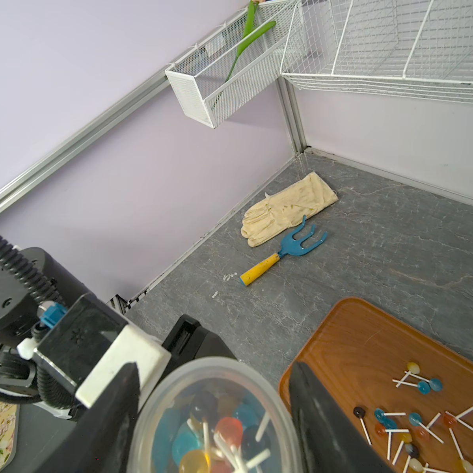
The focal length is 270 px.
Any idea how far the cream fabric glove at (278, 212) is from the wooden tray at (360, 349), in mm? 350 mm
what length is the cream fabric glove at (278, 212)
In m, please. 0.244 m
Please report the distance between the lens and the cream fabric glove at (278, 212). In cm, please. 69.5 cm
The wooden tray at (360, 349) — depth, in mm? 434 mm
